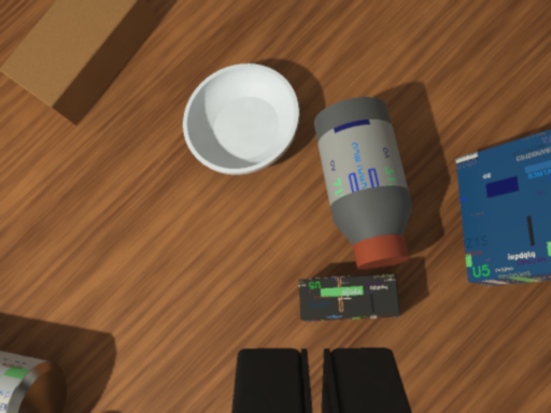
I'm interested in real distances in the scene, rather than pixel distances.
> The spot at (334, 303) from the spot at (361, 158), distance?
8 cm.
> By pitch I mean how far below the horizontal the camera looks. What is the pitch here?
70 degrees.
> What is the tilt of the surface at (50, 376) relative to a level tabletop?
90 degrees.
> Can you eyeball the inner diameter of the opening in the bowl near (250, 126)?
7 cm.
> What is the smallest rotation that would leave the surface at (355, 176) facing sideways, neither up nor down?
76 degrees.
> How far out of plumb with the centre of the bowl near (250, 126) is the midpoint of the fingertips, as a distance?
17 cm.
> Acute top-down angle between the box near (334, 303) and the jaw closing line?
2 degrees.
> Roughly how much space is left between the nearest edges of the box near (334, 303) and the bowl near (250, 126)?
8 cm.
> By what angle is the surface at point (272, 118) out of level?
1 degree.
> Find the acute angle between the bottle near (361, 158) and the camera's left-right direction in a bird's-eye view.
81 degrees.
